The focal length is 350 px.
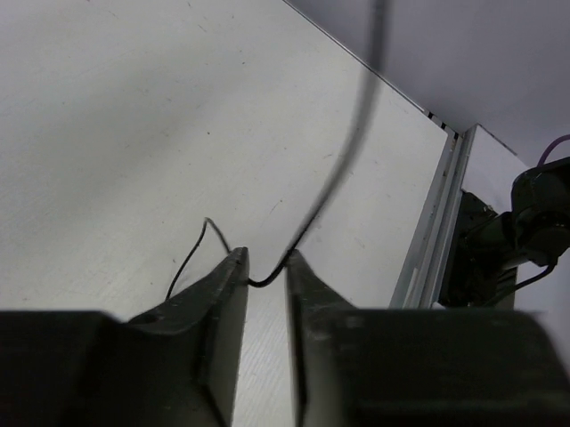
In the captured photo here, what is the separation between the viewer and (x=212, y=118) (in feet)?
1.24

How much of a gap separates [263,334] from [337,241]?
131mm

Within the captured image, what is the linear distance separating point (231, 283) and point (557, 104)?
2.164 ft

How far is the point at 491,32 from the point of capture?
1.713 feet

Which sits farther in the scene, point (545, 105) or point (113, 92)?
point (545, 105)

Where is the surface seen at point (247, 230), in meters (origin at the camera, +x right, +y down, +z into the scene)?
(-0.029, 0.013, 0.331)

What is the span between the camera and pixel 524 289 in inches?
18.44

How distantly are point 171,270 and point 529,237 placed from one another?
1.153ft

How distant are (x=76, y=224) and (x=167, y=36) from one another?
0.26m

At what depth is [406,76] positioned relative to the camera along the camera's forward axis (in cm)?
61.1

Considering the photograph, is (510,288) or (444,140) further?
(444,140)

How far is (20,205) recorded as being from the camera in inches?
10.24

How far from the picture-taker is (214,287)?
10.7 cm

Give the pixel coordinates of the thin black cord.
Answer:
(342, 168)

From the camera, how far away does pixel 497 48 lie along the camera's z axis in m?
0.53

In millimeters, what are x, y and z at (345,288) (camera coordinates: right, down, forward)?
(18, 20, 97)

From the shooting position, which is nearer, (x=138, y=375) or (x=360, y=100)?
(x=138, y=375)

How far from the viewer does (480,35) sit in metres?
0.53
